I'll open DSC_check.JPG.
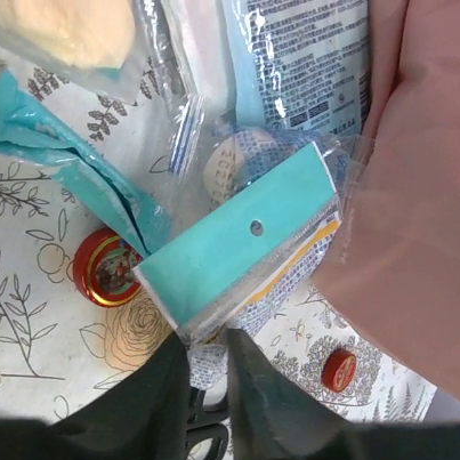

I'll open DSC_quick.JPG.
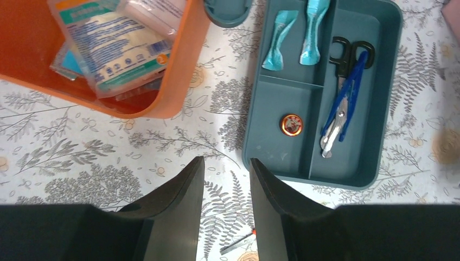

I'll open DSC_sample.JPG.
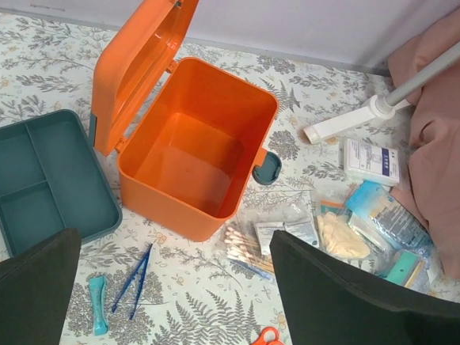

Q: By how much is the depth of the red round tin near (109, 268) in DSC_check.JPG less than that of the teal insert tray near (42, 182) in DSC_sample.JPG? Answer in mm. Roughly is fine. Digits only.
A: 329
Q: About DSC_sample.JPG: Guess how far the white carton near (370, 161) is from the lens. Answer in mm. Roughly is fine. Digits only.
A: 596
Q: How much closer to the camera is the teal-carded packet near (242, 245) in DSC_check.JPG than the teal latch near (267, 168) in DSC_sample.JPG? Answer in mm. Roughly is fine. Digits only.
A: 329
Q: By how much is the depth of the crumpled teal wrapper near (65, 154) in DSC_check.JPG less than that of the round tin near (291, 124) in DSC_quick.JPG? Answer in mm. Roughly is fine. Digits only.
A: 140
